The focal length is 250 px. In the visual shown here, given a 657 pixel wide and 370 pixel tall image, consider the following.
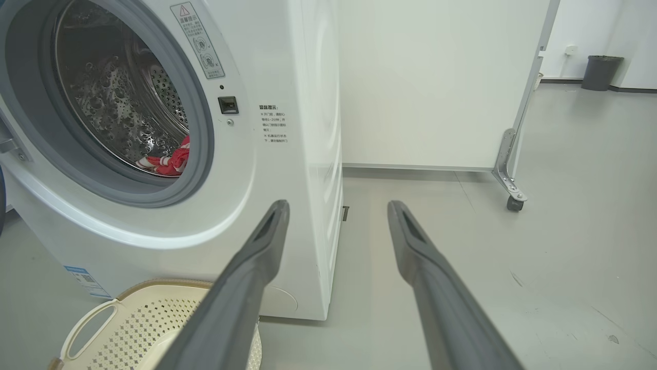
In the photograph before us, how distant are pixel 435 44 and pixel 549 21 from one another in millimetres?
344

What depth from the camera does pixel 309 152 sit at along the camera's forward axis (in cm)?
33.9

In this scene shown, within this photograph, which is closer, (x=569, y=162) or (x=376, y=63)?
(x=376, y=63)

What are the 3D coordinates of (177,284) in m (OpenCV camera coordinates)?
(-0.305, 0.164, 0.498)

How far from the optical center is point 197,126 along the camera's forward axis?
0.33 meters

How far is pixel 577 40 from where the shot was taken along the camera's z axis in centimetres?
253.7

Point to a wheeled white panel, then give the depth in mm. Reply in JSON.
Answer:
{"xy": [437, 103], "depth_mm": 866}

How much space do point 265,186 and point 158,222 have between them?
241 millimetres

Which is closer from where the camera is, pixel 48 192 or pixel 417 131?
pixel 48 192

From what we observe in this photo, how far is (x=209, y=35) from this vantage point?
276mm

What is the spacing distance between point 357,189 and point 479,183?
50.6 cm

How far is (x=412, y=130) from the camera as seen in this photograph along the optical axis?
924 millimetres

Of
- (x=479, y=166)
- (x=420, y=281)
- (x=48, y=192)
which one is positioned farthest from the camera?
(x=479, y=166)

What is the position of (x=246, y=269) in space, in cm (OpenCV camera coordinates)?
(-2.5, 2.0, 7.6)

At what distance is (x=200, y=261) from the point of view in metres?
0.47

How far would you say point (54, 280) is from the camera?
0.69m

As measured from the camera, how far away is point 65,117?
0.42m

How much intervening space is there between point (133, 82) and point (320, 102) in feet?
1.97
